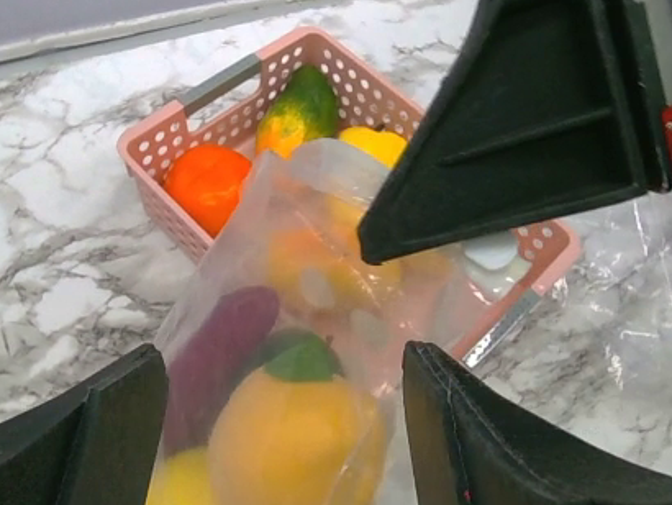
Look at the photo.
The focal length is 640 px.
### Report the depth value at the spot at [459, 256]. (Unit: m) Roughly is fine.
About 0.21 m

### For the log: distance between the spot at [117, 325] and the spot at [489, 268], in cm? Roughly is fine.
About 36 cm

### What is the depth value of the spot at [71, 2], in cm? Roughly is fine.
About 61 cm

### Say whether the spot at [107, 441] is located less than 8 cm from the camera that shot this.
No

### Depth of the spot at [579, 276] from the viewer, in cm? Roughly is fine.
About 56 cm

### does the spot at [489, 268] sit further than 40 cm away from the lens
No

